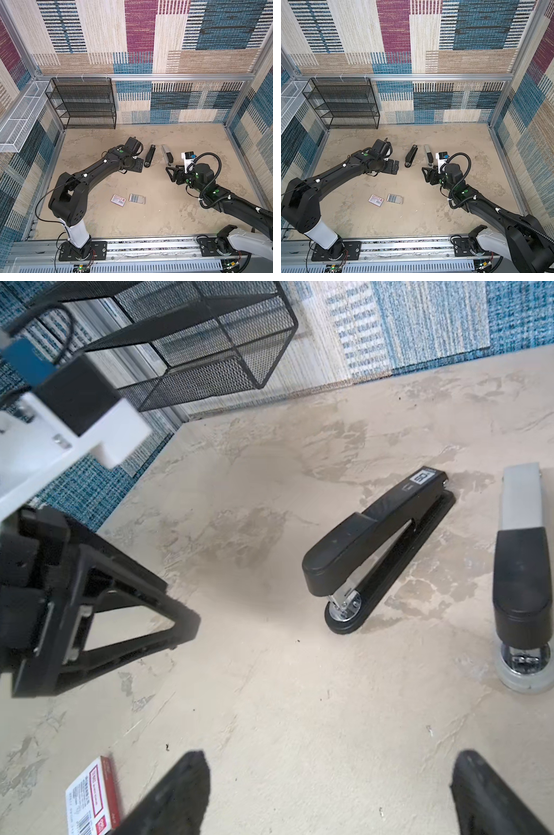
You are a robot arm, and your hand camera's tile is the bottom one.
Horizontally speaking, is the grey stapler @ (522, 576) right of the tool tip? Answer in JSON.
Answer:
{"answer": true}
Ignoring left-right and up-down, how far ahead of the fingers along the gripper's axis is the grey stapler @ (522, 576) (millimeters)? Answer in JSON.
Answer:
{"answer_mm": 105}
